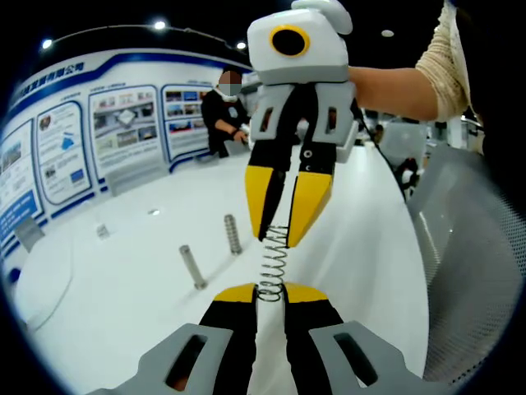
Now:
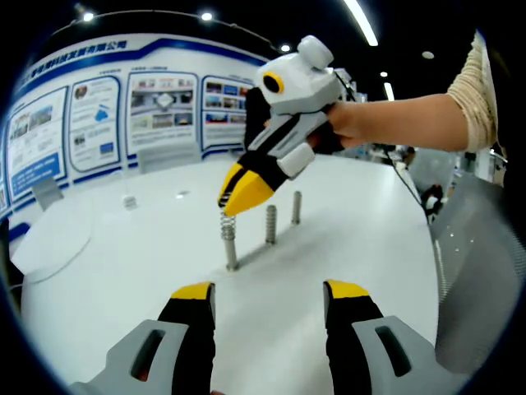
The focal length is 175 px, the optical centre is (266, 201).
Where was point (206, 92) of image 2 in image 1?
[166, 102]
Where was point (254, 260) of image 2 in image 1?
[221, 274]
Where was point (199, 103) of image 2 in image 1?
[160, 114]
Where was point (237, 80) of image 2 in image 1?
[196, 84]
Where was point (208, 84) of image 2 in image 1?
[167, 93]
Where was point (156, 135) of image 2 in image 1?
[123, 154]
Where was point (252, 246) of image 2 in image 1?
[220, 259]
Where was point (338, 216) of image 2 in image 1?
hidden
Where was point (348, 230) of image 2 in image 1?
[318, 224]
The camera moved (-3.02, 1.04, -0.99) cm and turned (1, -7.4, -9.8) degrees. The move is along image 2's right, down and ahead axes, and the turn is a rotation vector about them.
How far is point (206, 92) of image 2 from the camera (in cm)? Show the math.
Match in image 1: (166, 102)
Lens distortion: too large to triangulate
Depth ≈ 195.3 cm
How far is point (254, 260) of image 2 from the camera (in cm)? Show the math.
Match in image 1: (221, 274)
Lens distortion: too large to triangulate
Depth ≈ 21.8 cm
